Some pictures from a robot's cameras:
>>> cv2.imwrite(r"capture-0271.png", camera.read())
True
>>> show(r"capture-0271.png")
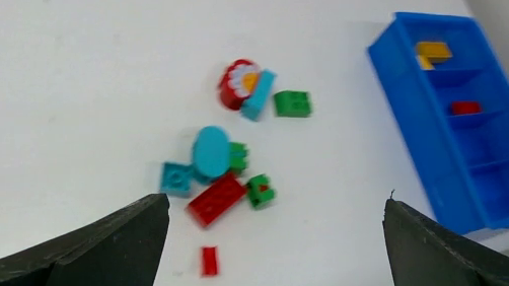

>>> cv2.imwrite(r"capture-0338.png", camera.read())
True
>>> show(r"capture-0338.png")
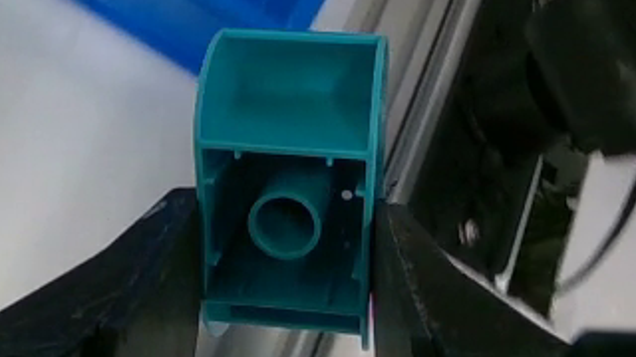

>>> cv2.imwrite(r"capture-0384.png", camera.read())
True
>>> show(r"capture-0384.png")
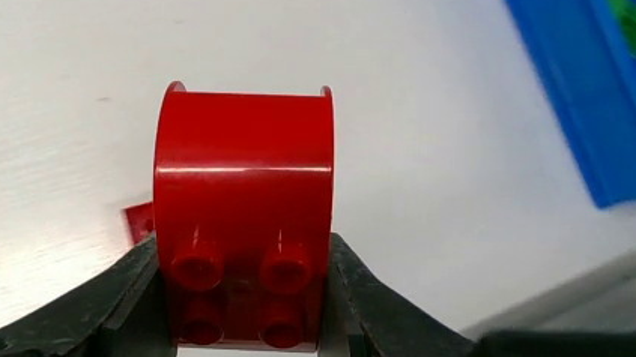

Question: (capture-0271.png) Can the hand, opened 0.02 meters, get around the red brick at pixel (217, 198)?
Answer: No.

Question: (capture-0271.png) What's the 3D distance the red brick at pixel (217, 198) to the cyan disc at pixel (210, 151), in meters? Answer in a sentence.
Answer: The vector from the red brick at pixel (217, 198) to the cyan disc at pixel (210, 151) has a length of 0.052 meters.

